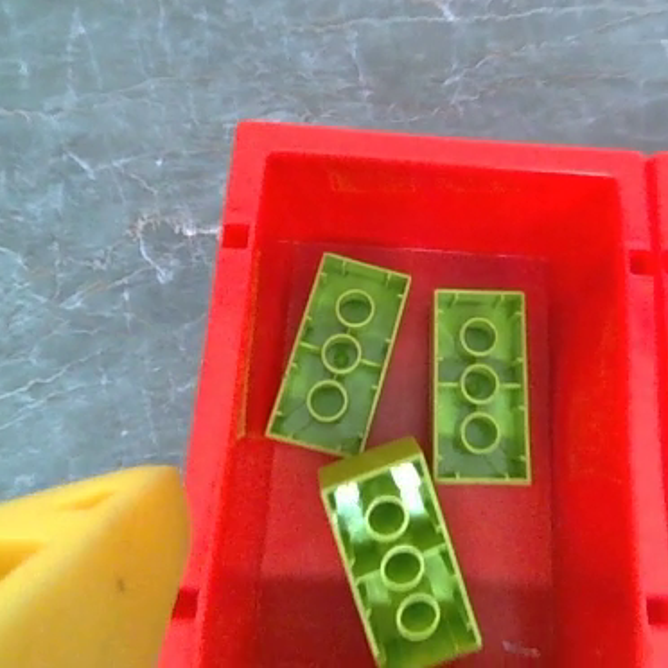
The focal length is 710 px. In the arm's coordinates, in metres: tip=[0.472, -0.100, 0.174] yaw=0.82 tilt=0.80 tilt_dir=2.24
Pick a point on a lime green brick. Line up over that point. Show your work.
Lime green brick: pixel (379, 498)
Where the gripper would land: (381, 494)
Gap right in the image ≈ -0.001 m
Gap up in the image ≈ -0.001 m
Image right, in the arm's axes = (cos(yaw), sin(yaw)) = (cos(0.82), sin(0.82)) = (0.682, 0.731)
Image up, in the arm's axes = (-sin(yaw), cos(yaw)) = (-0.731, 0.682)
Move = gap right × image right + gap up × image up = -0.001 × (0.682, 0.731) + (-0.001) × (-0.731, 0.682) = (0.000, -0.001) m
Goal = tip + move = (0.472, -0.100) + (0.000, -0.001) = (0.472, -0.101) m
Distance to move = √(0.000² + (-0.001)²) = 0.001 m
Lined up already (within 0.02 m)? 0.001 < 0.02, so yes
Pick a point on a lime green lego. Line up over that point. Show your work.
Lime green lego: pixel (343, 343)
Where the gripper would land: (381, 494)
Gap right in the image ≈ -0.012 m
Gap up in the image ≈ 0.049 m
Image right, in the arm's axes = (cos(yaw), sin(yaw)) = (cos(0.82), sin(0.82)) = (0.682, 0.731)
Image up, in the arm's axes = (-sin(yaw), cos(yaw)) = (-0.731, 0.682)
Move = gap right × image right + gap up × image up = -0.012 × (0.682, 0.731) + 0.049 × (-0.731, 0.682) = (-0.044, 0.025) m
Goal = tip + move = (0.472, -0.100) + (-0.044, 0.025) = (0.428, -0.075) m
Distance to move = √((-0.044)² + 0.025²) = 0.051 m
Lined up already (within 0.02 m)? 0.051 ≥ 0.02, so no
